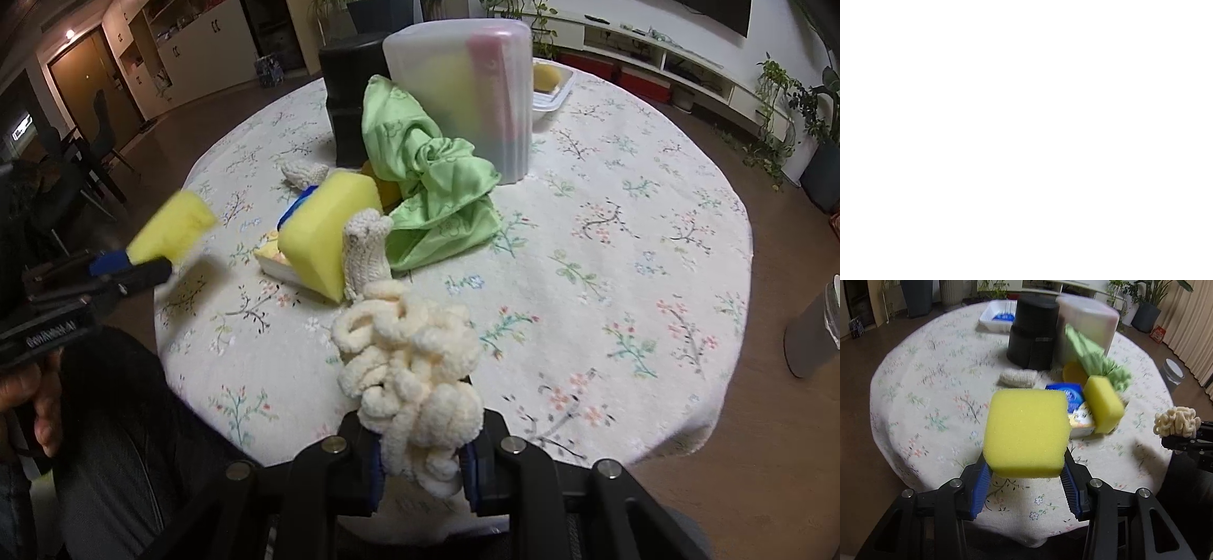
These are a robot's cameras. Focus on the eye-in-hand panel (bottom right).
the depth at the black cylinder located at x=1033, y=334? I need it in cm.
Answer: Approximately 24.5 cm.
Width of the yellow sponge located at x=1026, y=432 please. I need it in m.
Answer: Around 0.058 m across.
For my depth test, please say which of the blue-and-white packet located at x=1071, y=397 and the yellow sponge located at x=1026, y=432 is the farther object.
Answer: That would be the blue-and-white packet.
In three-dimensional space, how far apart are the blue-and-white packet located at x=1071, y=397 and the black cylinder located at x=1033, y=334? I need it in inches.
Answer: approx 4.5 in
